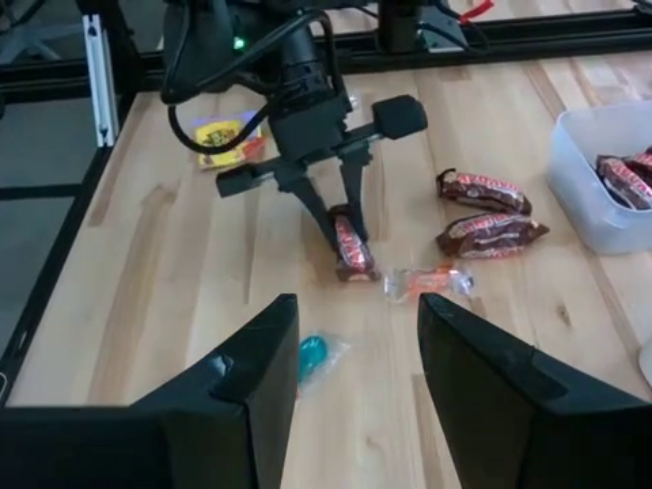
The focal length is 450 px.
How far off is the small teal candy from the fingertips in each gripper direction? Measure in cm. 2.4 left, then 14.1 down, then 19.9 forward
